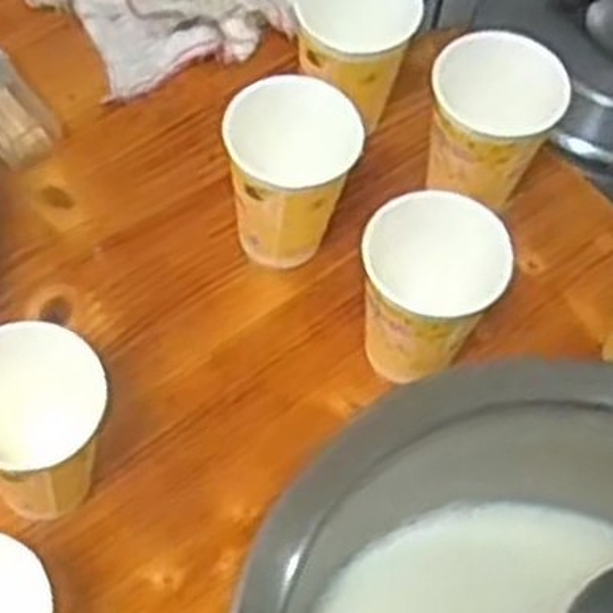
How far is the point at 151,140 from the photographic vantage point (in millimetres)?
811

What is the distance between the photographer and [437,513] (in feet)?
2.075

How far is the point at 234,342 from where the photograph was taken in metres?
0.751

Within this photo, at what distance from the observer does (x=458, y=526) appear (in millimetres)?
631

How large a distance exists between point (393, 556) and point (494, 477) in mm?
65

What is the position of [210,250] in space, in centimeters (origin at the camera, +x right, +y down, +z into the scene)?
(-6.0, -3.5, 78.1)

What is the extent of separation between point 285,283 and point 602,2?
0.615 meters

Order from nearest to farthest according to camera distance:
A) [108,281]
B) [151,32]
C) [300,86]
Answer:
1. [300,86]
2. [108,281]
3. [151,32]

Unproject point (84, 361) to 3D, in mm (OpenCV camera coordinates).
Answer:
(-109, 27, 611)

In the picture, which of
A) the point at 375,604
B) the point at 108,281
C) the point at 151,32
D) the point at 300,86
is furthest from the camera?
the point at 151,32

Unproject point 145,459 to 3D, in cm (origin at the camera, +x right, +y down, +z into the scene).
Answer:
(-9.2, 8.7, 70.9)

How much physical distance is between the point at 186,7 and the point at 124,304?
21.2 centimetres

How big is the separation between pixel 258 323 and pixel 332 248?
7.1 centimetres

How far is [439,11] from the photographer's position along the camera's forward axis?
1.484 metres

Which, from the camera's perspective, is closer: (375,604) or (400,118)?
(375,604)

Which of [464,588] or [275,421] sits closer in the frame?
[464,588]

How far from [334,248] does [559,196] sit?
14.3 cm

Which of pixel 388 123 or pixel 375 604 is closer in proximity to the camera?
pixel 375 604

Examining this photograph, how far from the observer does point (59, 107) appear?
82.5 centimetres

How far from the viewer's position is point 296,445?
723 millimetres

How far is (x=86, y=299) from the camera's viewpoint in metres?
0.755

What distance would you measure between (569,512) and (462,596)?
0.068 metres

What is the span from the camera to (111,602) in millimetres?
663
